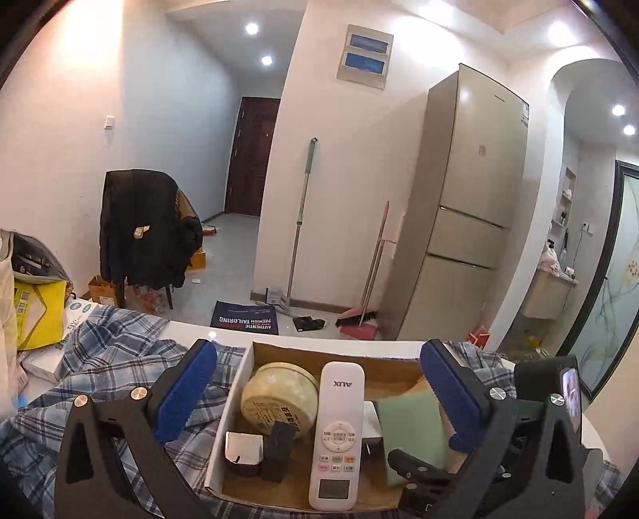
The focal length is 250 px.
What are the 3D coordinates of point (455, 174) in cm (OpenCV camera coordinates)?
(65.8, -46.0, 99.3)

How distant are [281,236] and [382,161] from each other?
2.711 feet

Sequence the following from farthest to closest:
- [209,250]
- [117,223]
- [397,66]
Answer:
[209,250]
[397,66]
[117,223]

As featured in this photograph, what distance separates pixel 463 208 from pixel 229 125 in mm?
3768

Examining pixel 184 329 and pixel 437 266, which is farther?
pixel 437 266

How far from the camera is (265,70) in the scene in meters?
2.678

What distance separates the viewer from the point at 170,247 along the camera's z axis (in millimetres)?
1140

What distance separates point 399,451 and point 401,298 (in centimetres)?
130.2

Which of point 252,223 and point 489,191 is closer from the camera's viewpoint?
point 489,191

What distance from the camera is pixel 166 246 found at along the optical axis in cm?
112.3

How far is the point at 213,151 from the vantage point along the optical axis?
307.4 cm

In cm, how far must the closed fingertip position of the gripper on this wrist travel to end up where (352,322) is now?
151.8

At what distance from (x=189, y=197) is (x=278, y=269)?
1948 millimetres

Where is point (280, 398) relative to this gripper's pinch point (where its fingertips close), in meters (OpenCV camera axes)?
(-0.031, 0.069, 0.047)

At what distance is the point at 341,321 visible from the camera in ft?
5.187

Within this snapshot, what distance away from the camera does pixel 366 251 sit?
5.343 feet

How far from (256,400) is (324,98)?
1623mm

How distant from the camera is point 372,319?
1.737 metres

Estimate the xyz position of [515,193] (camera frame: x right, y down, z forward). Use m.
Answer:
(1.092, -0.424, 0.991)

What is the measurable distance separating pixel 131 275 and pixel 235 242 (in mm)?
1778

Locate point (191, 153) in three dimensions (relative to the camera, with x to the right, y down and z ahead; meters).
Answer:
(-1.559, -1.412, 2.449)

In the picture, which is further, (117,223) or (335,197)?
(335,197)

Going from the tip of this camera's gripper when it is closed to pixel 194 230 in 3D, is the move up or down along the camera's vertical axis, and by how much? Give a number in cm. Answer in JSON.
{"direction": "up", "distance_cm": 24.9}

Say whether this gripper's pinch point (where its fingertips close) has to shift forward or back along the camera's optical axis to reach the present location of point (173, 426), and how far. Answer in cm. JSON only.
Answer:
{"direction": "back", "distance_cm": 6.6}

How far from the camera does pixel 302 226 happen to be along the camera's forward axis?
1.571 m

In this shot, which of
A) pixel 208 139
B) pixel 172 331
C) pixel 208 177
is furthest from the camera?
pixel 208 177

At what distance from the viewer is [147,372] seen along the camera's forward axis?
20.5 centimetres
